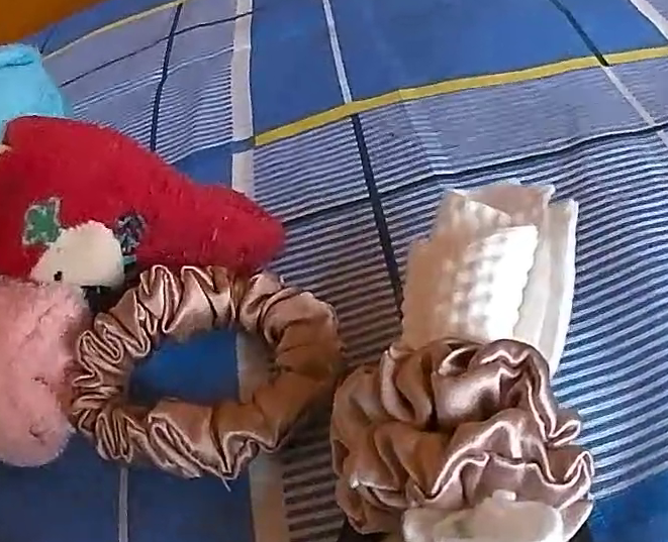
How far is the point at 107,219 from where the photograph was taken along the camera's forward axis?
16.4 centimetres

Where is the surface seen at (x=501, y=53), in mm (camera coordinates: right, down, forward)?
(61, -86, 226)

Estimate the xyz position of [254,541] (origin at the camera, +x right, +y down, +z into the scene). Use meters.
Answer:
(-0.020, 0.059, 0.129)

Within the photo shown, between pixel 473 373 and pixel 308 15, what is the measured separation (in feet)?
0.751

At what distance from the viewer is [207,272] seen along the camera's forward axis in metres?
0.162

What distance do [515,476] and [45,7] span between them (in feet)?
1.493

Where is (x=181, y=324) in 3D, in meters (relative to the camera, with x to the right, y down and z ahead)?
(-0.038, 0.012, 0.152)

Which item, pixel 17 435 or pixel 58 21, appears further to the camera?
pixel 58 21

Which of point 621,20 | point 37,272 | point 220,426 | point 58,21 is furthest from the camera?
point 58,21

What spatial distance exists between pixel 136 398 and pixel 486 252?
0.101 meters

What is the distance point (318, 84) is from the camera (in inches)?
9.32

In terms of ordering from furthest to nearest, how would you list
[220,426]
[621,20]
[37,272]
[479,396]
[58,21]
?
[58,21] → [621,20] → [37,272] → [220,426] → [479,396]

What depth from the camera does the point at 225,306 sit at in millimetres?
156

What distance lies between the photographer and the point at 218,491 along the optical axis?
139 millimetres

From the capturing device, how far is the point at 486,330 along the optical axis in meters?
0.110

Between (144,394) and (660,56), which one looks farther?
(660,56)

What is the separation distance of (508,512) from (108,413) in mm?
100

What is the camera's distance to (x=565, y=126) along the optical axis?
0.192 m

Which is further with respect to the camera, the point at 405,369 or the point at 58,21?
the point at 58,21

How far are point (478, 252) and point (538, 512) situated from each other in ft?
0.166

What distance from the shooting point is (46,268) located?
0.532ft

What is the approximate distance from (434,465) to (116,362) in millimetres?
93

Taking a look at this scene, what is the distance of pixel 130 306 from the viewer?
15.3 cm
